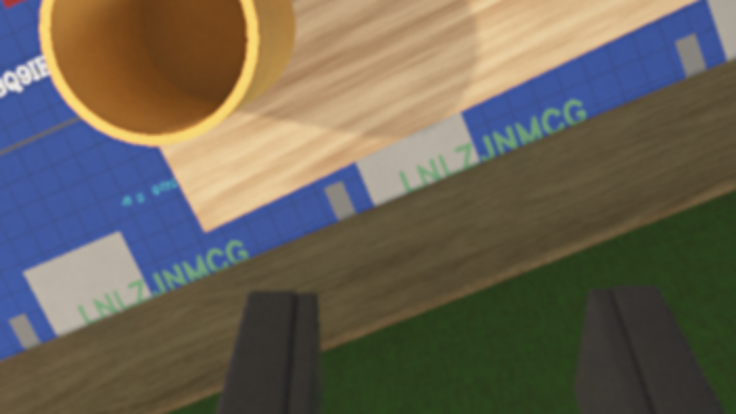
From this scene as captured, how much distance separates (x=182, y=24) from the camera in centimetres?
40.8

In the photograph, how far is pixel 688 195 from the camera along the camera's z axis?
3.698 ft

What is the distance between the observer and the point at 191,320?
1.18 meters

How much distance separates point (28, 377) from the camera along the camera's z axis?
1200mm

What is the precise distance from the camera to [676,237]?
1051mm

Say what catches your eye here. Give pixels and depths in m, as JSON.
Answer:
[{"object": "mug", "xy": [164, 24], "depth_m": 0.408}]

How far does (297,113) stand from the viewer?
0.42 meters

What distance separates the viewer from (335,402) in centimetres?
99.7

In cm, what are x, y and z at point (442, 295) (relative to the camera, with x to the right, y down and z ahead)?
(9.0, 10.9, 116.1)

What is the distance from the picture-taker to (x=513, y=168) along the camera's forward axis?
112.7cm
